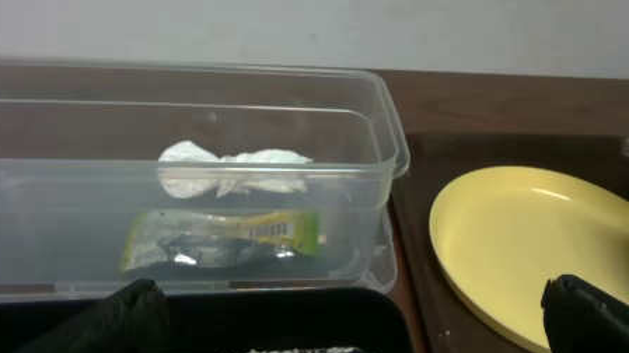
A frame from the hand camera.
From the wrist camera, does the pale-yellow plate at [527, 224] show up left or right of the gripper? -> That's right.
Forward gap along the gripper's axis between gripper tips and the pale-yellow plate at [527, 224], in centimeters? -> Roughly 22.5 cm ahead of the tips.
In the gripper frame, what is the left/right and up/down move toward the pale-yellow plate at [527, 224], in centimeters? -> Move 13.9 cm right and 14.7 cm down.
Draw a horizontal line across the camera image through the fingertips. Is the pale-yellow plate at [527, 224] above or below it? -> The pale-yellow plate at [527, 224] appears above the fingertips in the camera image.
